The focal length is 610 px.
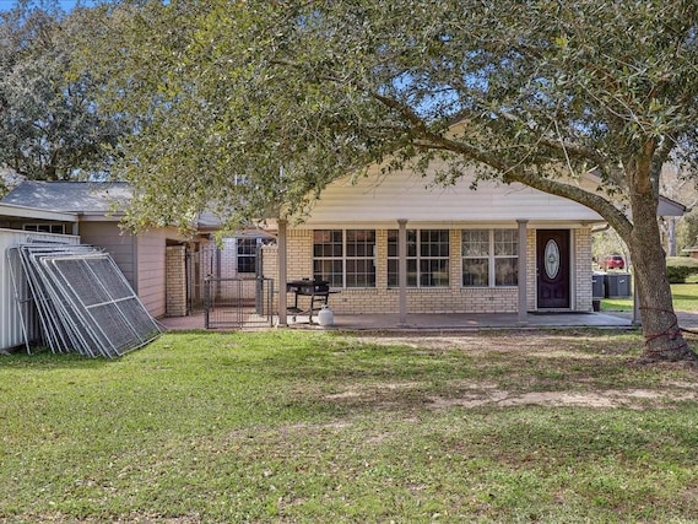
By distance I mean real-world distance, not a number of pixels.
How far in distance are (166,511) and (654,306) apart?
7.40 m

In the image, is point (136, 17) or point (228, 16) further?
point (136, 17)

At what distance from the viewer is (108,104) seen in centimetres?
923

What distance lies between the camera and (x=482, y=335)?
1197 centimetres

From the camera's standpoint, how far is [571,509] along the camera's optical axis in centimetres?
373

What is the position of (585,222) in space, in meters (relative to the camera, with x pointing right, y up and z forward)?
(5.48, 0.91, 14.22)

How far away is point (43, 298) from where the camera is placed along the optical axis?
31.8ft

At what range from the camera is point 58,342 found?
9.82 meters

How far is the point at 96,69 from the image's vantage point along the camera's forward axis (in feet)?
32.9

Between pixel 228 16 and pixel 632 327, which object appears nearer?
pixel 228 16

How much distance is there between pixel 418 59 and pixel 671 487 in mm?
4504

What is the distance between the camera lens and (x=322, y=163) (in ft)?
26.7

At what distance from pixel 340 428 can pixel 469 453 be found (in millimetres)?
1269

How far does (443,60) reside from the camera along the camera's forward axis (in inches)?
270

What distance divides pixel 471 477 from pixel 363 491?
0.78 metres

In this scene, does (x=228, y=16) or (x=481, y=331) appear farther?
(x=481, y=331)

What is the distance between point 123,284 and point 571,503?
10.3 m

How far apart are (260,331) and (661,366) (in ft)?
23.7

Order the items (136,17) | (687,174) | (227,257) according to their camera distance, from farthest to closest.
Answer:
(227,257) > (687,174) > (136,17)

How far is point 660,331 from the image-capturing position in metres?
8.67

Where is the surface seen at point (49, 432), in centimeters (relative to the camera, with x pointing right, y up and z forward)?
(-264, -151, 538)

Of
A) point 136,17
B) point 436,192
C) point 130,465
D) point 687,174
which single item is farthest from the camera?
point 436,192

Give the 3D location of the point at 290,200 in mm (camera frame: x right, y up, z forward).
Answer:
(-980, 1020, 10171)
